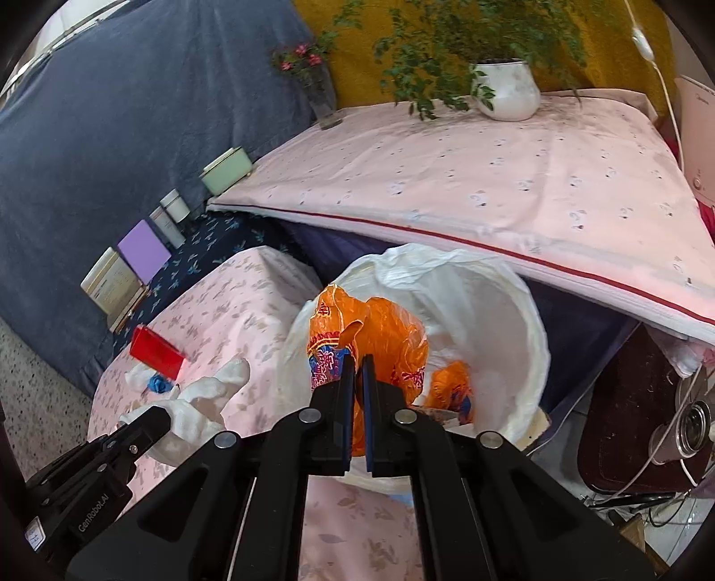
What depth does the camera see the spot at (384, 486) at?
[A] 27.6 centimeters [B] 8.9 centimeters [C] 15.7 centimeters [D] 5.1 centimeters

[C]

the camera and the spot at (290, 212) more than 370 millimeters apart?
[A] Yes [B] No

[A]

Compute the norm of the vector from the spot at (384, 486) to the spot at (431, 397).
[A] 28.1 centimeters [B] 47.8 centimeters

[A]

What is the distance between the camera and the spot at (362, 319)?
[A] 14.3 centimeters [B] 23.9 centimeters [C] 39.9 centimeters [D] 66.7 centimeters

[A]

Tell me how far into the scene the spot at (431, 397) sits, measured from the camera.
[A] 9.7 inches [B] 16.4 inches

[B]

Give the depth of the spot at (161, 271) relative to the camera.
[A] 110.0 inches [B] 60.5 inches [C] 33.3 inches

[C]

